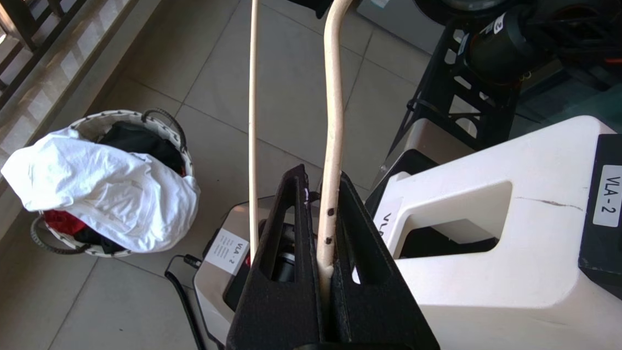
[INFO] the white T-shirt width across: 19.1 centimetres.
[INFO] camera proximity the laundry basket vs the white T-shirt: The white T-shirt.
